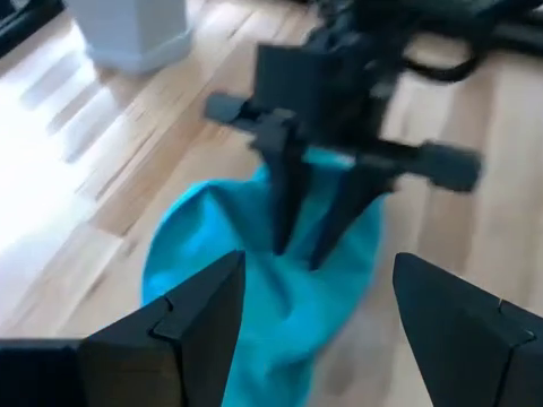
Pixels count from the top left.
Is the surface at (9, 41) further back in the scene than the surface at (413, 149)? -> Yes
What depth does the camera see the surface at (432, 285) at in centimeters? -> About 8.1 centimetres
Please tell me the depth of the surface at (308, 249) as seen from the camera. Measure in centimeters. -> About 26.5 centimetres
